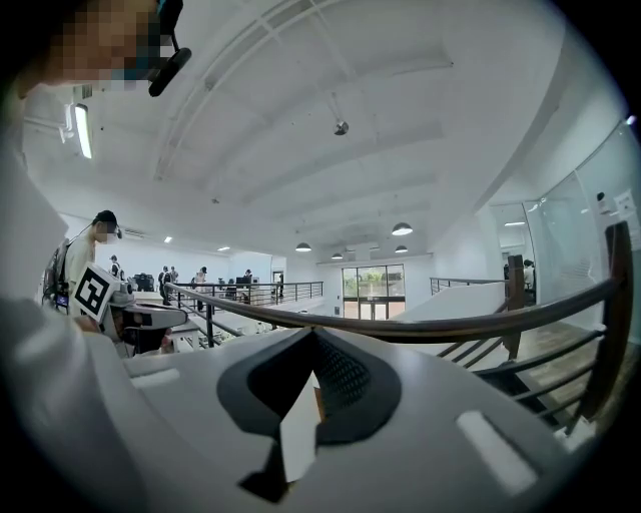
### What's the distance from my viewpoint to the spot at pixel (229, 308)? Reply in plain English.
In this image, the depth of the spot at pixel (229, 308) is roughly 1.060m.

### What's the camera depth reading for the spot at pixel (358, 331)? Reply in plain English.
The depth of the spot at pixel (358, 331) is 0.558m.

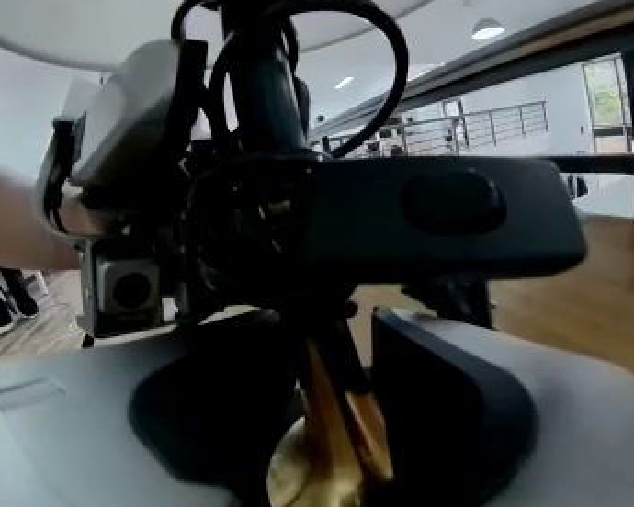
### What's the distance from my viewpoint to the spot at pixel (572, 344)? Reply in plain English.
In this image, the depth of the spot at pixel (572, 344) is roughly 0.155m.

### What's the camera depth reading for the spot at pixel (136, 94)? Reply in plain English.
The depth of the spot at pixel (136, 94) is 0.059m.

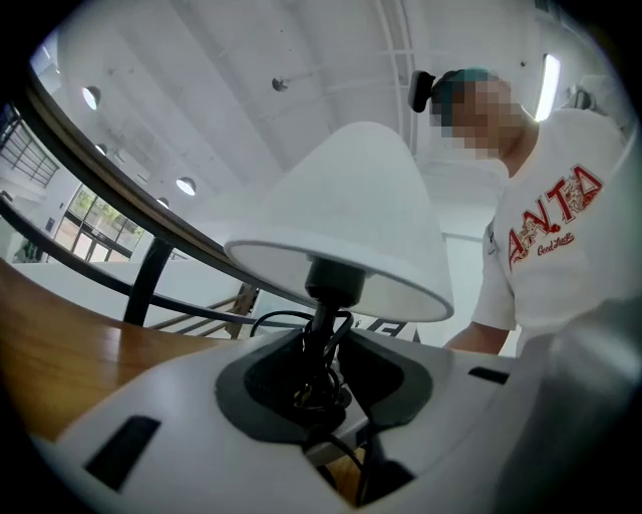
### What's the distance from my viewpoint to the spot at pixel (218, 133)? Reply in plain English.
In this image, the depth of the spot at pixel (218, 133) is roughly 2.444m.

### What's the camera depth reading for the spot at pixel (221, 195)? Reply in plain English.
The depth of the spot at pixel (221, 195) is 4.098m.

